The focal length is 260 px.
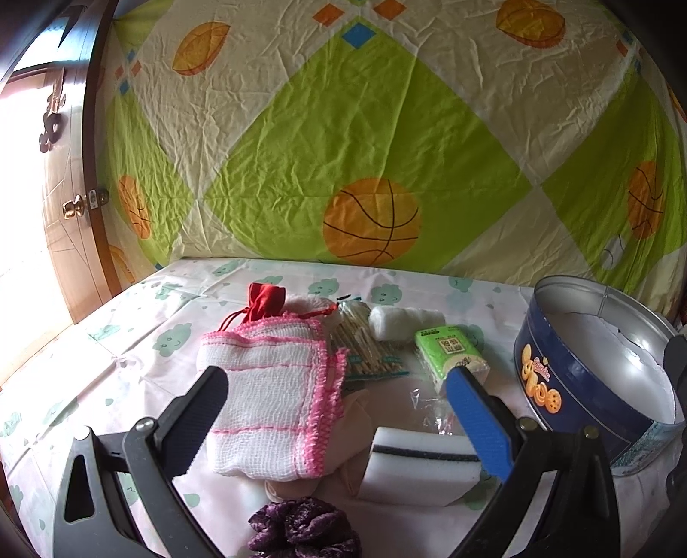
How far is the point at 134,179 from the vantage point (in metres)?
0.433

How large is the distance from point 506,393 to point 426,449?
0.139 metres

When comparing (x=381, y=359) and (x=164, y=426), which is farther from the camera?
(x=381, y=359)

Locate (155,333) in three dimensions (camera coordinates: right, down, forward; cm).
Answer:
(-23.5, 5.2, 28.1)

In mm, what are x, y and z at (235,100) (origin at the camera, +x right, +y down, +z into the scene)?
(-160, -310, 314)

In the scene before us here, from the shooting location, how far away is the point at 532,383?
17.1 centimetres

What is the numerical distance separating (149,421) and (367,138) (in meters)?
0.365

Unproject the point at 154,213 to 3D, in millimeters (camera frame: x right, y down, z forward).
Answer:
(-403, -178, 465)

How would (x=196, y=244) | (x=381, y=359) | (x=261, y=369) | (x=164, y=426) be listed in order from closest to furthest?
(x=164, y=426), (x=261, y=369), (x=381, y=359), (x=196, y=244)

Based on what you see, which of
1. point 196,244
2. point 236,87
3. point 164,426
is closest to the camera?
point 164,426

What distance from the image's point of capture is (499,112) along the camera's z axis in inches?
9.25

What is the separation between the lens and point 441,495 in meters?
0.104

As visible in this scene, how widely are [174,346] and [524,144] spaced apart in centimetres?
52.2

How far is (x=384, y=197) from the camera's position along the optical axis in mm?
346

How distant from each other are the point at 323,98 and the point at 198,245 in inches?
14.91

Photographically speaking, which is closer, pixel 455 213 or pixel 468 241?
pixel 455 213

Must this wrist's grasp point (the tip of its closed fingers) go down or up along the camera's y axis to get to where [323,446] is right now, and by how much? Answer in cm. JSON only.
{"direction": "down", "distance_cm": 4.6}

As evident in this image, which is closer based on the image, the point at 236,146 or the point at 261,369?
the point at 261,369

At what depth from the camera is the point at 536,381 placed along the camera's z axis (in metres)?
0.167

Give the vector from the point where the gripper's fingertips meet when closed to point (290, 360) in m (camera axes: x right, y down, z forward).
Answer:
(-0.030, 0.010, 0.038)

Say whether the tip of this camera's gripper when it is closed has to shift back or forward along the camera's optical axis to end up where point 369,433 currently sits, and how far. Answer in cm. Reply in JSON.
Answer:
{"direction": "forward", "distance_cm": 2.9}

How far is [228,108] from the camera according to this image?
0.324 metres

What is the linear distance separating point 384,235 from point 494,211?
0.173 metres

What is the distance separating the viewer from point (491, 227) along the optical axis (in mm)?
336

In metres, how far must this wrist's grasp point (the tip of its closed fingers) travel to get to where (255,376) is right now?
0.060

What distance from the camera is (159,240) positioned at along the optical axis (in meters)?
0.505

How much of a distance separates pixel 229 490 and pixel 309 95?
17.40 inches
